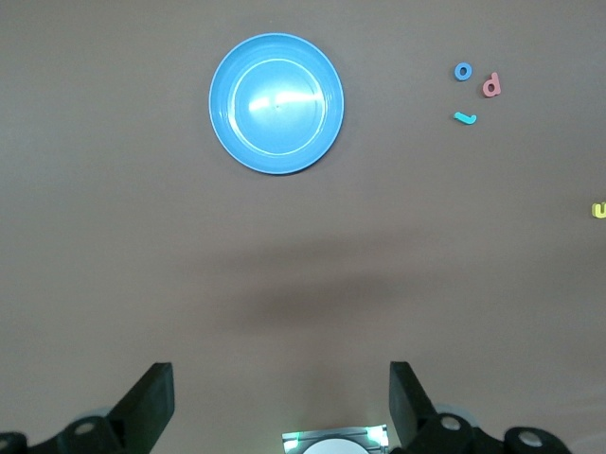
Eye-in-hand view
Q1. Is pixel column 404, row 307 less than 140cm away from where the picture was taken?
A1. yes

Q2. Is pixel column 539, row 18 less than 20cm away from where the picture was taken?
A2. no

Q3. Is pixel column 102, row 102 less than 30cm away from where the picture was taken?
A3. no

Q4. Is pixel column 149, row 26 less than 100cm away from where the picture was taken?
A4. yes

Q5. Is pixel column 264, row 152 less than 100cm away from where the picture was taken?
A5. yes

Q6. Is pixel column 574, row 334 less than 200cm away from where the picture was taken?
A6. yes

